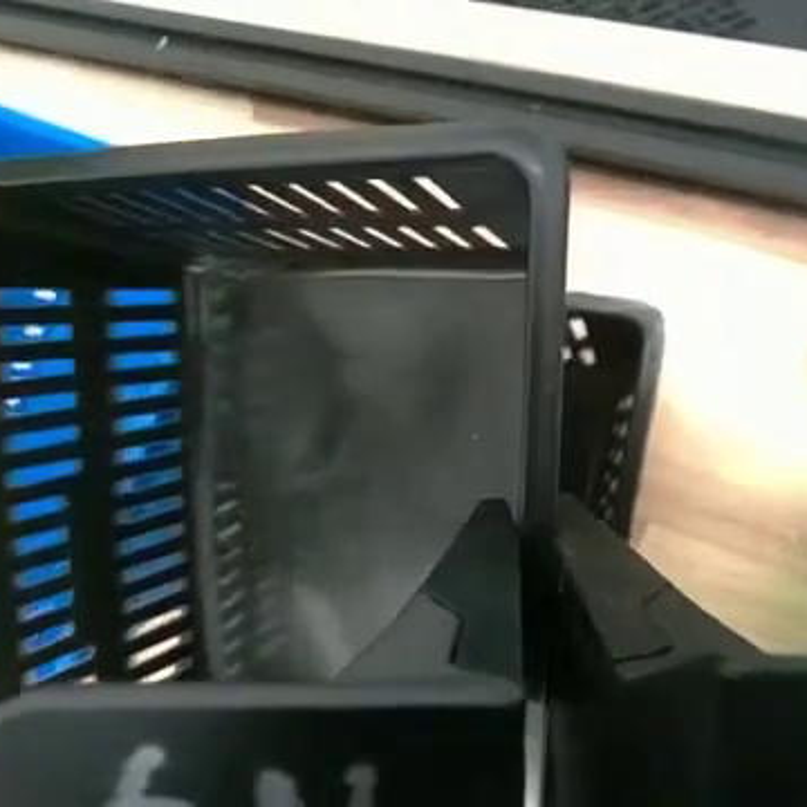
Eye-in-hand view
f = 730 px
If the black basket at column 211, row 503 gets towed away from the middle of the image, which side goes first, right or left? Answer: left
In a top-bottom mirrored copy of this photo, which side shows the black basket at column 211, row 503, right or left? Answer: left
